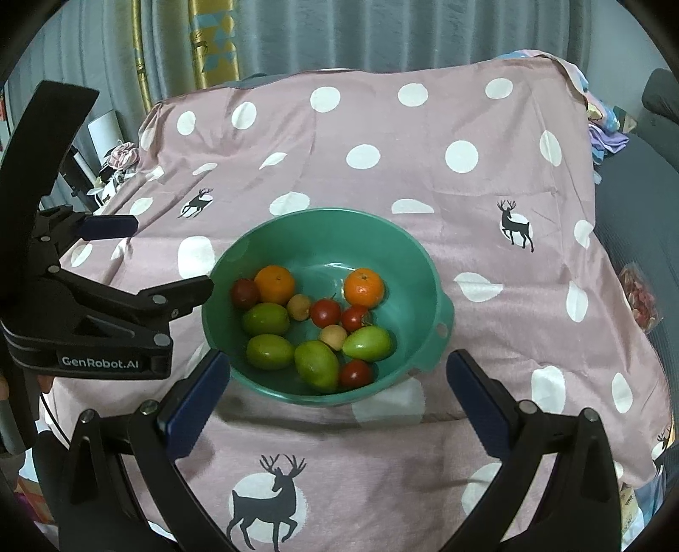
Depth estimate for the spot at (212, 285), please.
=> 14 centimeters
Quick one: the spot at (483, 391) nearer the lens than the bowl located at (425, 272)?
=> yes
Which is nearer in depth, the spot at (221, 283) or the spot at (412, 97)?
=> the spot at (221, 283)
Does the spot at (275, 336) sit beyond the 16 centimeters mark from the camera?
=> yes
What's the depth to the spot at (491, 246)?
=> 35 centimeters
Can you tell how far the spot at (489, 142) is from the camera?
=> 40 centimeters
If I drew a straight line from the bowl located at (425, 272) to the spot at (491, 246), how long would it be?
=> 20 centimeters
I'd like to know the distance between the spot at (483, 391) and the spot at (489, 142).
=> 50 centimeters
